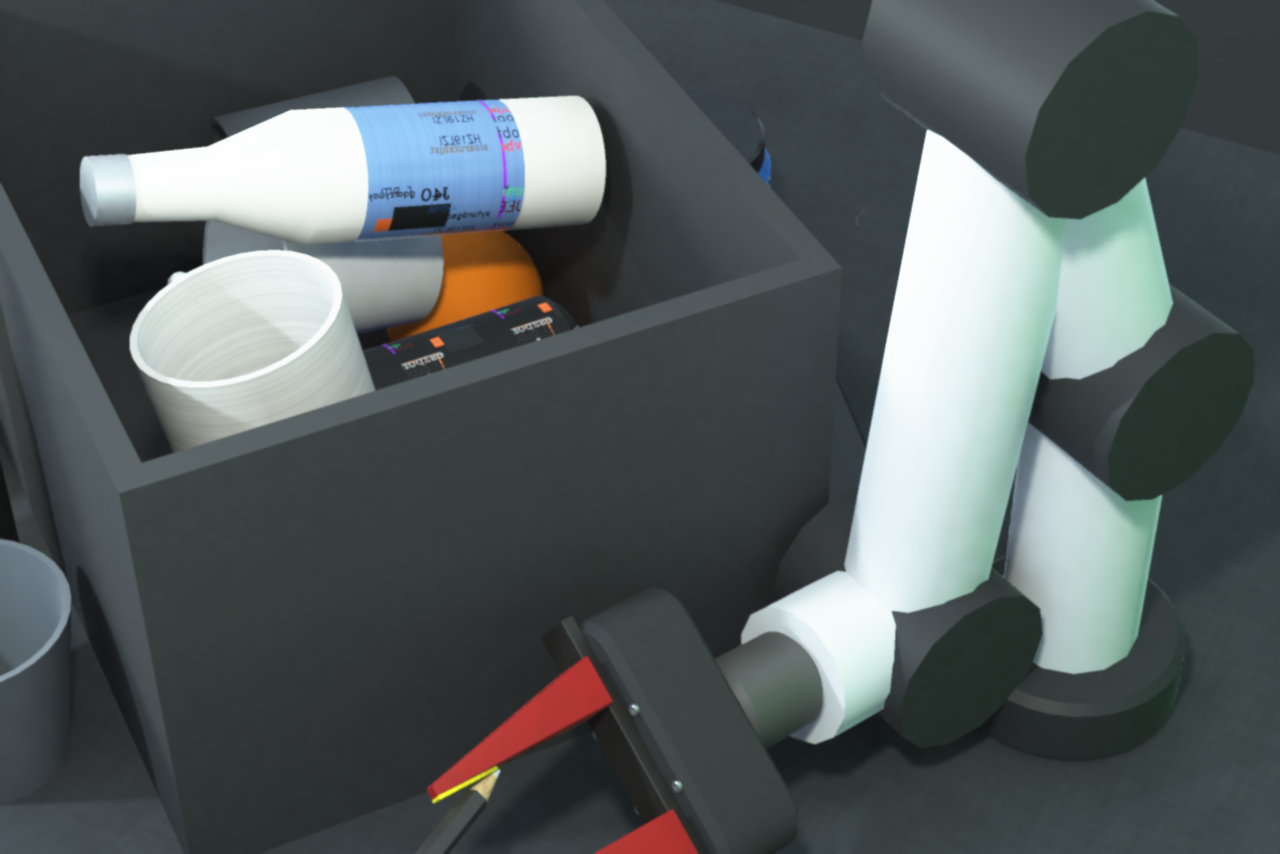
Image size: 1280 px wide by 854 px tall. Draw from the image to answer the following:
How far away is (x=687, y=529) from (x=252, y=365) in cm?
19.9

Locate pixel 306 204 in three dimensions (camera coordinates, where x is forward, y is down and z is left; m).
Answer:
(1.101, -0.097, 0.145)

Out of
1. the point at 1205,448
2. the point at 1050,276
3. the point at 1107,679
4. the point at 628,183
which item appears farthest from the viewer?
the point at 628,183

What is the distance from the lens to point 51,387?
1.01 m

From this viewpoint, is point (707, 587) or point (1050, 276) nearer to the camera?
point (1050, 276)

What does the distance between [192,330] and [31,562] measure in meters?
0.13

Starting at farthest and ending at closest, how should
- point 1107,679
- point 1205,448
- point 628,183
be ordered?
point 628,183, point 1107,679, point 1205,448

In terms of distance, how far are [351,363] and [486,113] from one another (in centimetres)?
17.4

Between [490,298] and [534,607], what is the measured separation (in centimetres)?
23.3

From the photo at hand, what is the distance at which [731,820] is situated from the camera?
98.1 centimetres

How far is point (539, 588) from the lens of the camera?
1050 millimetres

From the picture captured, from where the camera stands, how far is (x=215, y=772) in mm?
1030

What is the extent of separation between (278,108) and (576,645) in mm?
402

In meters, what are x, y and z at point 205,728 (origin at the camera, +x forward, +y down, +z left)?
(1.012, 0.121, 0.174)

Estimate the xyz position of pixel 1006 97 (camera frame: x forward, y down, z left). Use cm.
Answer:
(84.2, -11.0, -12.2)

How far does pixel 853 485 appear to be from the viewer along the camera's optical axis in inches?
48.43

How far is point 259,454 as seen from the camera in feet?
3.07

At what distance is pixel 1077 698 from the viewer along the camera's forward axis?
3.570 feet

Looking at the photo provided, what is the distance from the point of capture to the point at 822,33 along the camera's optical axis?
1549 mm

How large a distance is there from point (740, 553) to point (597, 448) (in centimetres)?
11.0

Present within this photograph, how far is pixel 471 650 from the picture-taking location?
3.460 ft

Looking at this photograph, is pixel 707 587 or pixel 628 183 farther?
pixel 628 183
